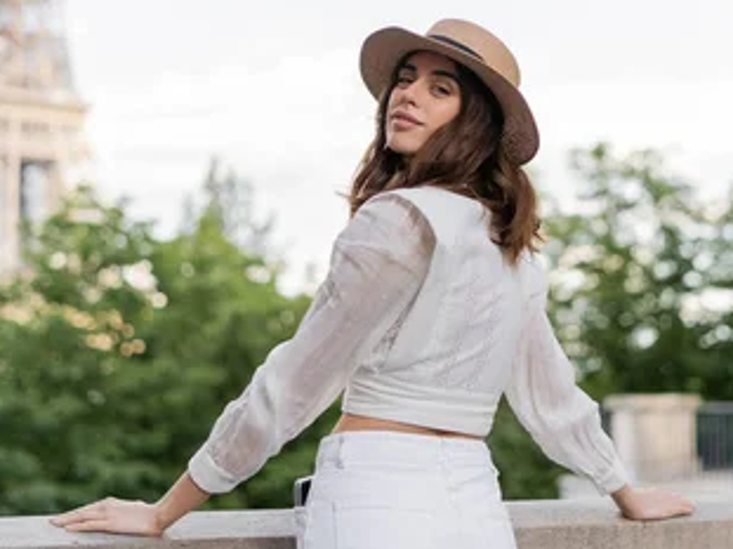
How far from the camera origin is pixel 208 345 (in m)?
26.5

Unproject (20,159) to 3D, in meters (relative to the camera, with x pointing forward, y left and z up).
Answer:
(72.88, 14.33, 4.78)

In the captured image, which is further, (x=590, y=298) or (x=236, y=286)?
(x=590, y=298)

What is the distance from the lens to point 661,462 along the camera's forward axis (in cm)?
2244

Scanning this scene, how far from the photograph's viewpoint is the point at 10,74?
77.1 meters

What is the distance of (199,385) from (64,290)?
8.30ft

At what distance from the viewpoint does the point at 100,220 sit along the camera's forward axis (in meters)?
26.9

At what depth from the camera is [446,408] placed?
2883mm

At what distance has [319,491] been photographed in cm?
287

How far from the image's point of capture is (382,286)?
281 centimetres

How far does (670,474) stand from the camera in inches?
870

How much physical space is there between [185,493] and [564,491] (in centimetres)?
2245

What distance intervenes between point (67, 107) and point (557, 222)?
44012 mm

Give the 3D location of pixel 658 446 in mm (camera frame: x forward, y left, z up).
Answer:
(22501, -3749, -2207)

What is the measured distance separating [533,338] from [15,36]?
7807cm

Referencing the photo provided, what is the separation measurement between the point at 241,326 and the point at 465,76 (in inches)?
947

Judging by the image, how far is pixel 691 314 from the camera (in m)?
37.0

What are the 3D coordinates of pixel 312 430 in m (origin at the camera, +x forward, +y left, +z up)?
(26.42, 0.81, -2.34)

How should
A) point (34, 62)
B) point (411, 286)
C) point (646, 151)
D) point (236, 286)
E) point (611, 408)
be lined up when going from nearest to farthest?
point (411, 286) < point (611, 408) < point (236, 286) < point (646, 151) < point (34, 62)

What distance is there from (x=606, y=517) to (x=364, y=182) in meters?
1.13

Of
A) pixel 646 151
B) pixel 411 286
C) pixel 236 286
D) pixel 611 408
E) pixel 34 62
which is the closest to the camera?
pixel 411 286

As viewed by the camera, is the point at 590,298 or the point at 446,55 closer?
the point at 446,55

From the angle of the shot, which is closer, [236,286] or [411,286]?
[411,286]
